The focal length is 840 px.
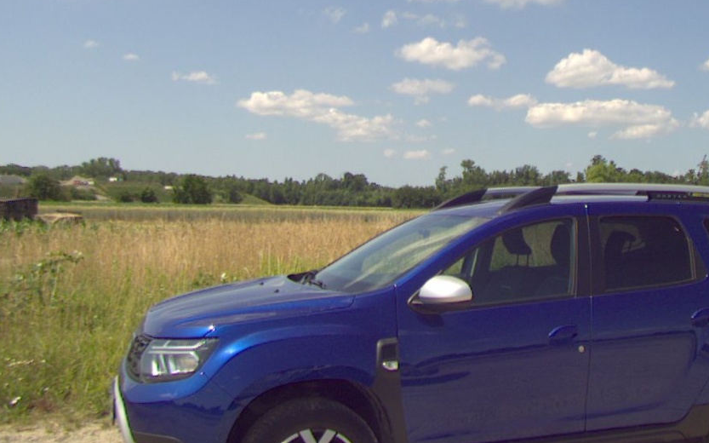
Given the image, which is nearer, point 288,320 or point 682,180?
point 288,320

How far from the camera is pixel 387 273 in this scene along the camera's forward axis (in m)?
4.33

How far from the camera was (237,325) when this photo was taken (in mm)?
3851

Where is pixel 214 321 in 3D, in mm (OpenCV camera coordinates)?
(-605, 425, 3828)

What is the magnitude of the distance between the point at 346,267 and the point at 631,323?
159 centimetres

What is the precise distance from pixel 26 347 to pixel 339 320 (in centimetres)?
440

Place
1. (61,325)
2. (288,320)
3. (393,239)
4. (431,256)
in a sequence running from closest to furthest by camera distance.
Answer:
(288,320), (431,256), (393,239), (61,325)

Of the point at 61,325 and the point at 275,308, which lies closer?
the point at 275,308

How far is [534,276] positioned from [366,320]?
5.21 feet

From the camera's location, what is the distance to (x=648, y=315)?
4394mm

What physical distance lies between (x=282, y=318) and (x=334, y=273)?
964mm

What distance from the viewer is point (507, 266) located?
226 inches

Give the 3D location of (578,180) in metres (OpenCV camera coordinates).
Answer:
(1.25, -0.22, 4.62)

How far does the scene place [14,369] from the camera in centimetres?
693

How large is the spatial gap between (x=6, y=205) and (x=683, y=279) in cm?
5698

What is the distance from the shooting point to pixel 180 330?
13.0ft

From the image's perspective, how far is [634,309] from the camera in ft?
14.3

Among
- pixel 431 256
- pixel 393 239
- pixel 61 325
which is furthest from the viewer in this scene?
pixel 61 325

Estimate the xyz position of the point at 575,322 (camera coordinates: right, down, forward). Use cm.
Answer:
(113, 50, 422)

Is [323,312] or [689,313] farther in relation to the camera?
[689,313]

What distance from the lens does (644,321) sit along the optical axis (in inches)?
172

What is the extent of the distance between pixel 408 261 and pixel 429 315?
0.28 m

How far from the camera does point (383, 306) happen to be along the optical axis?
4.06 m
